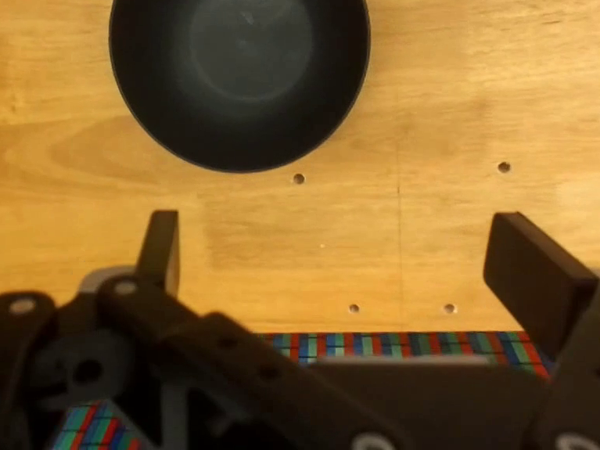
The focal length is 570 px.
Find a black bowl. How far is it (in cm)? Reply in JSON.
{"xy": [238, 26], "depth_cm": 44.5}
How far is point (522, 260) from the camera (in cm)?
14.2
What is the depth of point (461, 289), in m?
0.498
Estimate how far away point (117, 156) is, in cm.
50.3
